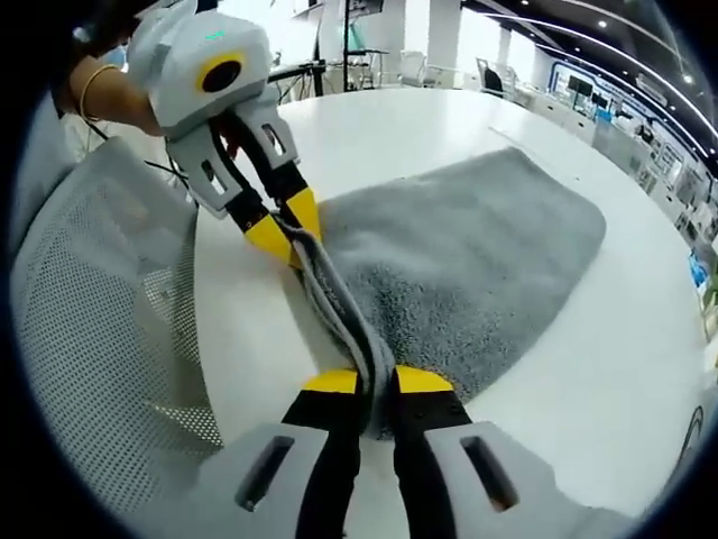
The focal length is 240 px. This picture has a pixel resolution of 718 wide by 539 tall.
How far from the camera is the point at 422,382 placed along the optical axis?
91 millimetres

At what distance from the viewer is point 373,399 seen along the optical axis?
9.7 centimetres

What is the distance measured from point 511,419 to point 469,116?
60.3cm

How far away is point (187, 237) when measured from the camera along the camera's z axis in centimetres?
20.9

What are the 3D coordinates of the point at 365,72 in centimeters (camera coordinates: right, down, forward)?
(-5.6, -184.6, 176.2)

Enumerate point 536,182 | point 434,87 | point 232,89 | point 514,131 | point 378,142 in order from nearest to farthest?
point 232,89, point 536,182, point 378,142, point 514,131, point 434,87

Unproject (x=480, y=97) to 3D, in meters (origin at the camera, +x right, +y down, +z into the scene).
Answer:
(0.448, -0.677, 0.720)

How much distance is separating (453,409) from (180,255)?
0.868 feet

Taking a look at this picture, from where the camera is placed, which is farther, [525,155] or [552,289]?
[525,155]

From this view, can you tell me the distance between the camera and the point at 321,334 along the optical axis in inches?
5.62

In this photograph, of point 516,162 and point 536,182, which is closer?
point 536,182

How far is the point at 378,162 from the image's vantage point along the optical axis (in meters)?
0.278

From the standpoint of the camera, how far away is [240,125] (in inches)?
4.91

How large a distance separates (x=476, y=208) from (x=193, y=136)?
9.09 inches

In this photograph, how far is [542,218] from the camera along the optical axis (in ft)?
0.622

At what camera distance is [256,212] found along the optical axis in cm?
13.8

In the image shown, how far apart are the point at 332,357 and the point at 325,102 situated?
63.9cm

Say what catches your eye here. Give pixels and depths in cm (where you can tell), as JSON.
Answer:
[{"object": "towel", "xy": [471, 258], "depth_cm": 16.2}, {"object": "mesh chair", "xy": [101, 303]}, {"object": "table", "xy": [628, 382]}]
